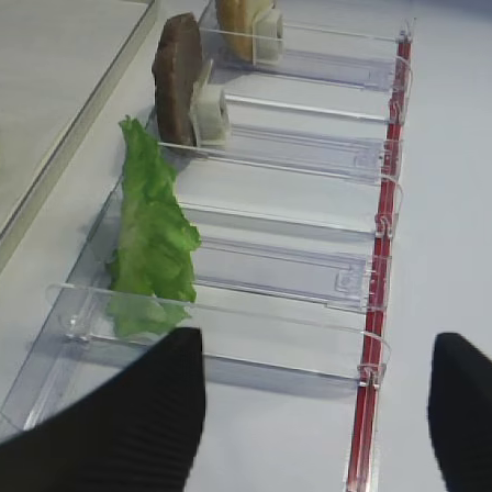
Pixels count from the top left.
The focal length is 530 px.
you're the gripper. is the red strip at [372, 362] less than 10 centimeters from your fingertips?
No.

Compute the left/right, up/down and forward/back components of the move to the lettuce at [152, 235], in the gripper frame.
Left 8.4 centimeters, down 2.4 centimeters and forward 14.6 centimeters.

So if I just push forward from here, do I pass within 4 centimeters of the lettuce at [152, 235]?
No.

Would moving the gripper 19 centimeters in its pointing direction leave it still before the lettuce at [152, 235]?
No.

